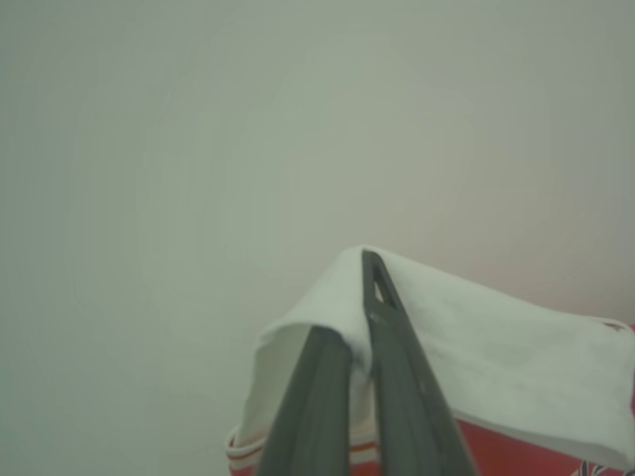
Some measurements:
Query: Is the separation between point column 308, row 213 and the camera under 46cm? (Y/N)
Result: Y
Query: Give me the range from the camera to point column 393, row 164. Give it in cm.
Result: 25.6cm
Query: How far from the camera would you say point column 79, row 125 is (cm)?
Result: 21.6cm
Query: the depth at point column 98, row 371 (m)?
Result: 0.218m
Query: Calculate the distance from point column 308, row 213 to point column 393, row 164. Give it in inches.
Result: 3.2in
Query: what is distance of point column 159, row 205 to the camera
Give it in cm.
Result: 21.7cm
